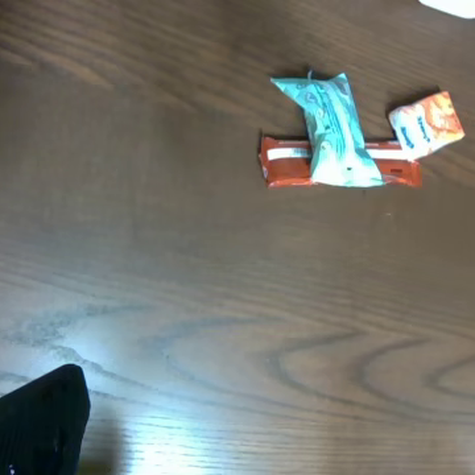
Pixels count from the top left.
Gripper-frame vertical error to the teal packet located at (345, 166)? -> 38 mm down.
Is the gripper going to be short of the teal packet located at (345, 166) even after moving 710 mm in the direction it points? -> No.
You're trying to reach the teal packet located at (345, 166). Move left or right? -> Right.
